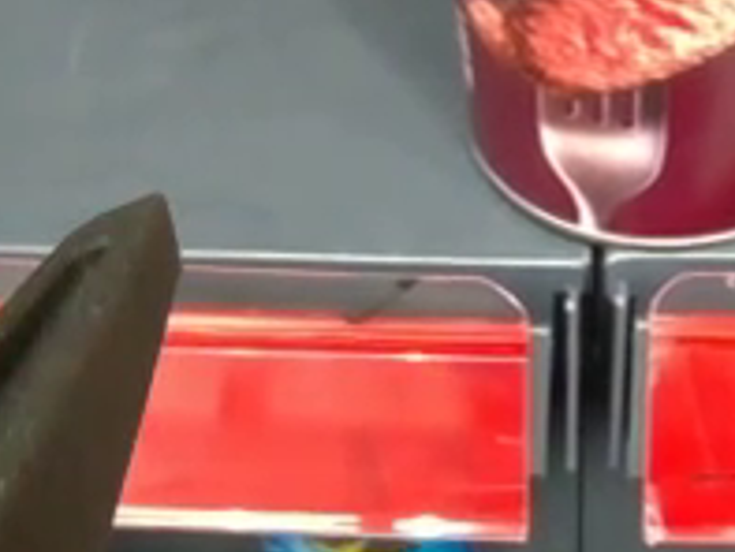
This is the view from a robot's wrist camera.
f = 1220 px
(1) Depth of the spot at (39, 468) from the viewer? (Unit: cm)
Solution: 9.4 cm.
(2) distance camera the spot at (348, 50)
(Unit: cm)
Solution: 23.1 cm.
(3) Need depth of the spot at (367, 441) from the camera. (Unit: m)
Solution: 0.203 m.
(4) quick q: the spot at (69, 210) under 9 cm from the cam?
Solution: No.
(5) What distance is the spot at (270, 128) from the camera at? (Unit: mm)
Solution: 220 mm.
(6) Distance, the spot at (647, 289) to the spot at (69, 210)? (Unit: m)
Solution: 0.097 m.
